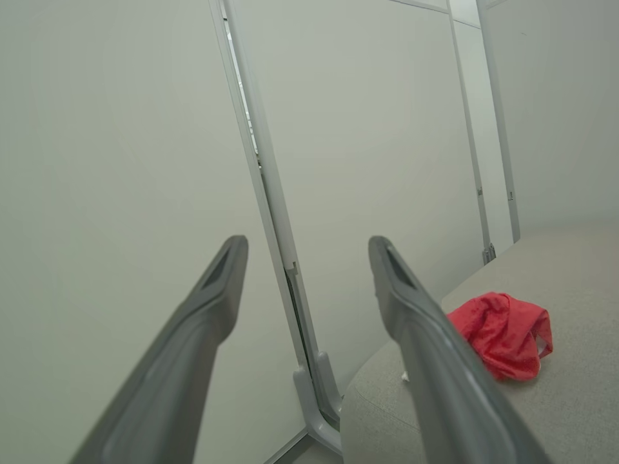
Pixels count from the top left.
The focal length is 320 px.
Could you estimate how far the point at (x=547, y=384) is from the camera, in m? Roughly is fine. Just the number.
0.41
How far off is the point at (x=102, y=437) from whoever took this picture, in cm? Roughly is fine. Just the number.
5
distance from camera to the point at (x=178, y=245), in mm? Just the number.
642
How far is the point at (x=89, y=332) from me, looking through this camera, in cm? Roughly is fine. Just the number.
55
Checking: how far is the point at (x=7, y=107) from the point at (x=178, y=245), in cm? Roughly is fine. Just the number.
35
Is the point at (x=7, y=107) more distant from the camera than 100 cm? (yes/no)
no
